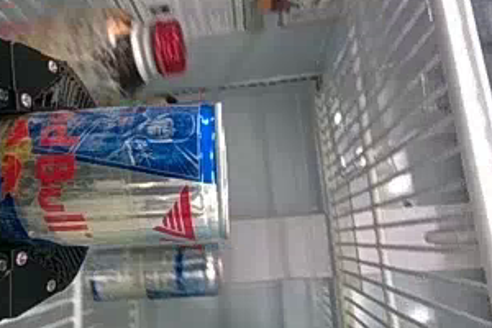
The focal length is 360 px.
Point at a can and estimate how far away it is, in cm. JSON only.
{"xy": [99, 177], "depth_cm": 11.7}
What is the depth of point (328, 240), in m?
0.477
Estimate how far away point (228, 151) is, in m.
0.537
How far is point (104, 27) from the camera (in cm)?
23.1
